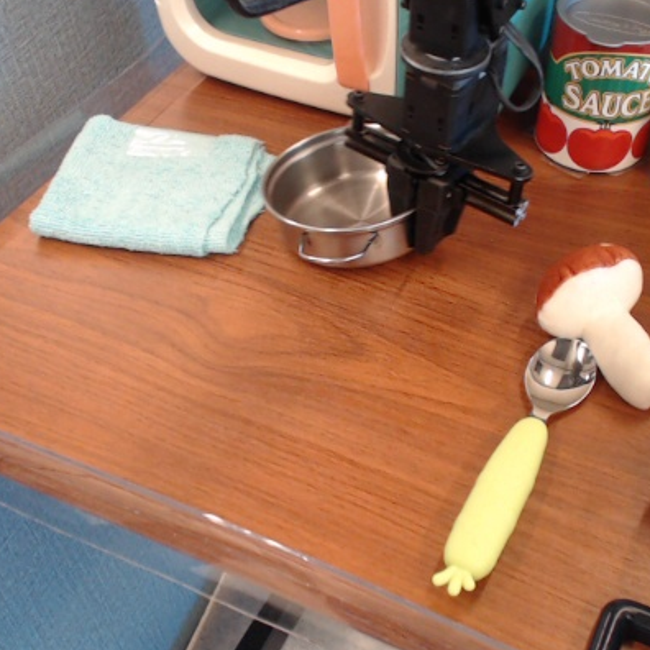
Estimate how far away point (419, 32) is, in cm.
42.6
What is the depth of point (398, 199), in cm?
49.6
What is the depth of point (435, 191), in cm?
47.6
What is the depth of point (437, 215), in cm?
48.6
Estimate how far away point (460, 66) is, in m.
0.427
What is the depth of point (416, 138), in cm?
46.6
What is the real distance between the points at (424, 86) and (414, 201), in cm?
7.4
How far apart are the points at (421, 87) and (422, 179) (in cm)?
6.4
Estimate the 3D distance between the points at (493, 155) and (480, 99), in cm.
2.6
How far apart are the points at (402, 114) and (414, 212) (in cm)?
6.3
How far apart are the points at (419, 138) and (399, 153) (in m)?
0.018
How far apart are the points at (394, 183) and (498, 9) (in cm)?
10.7
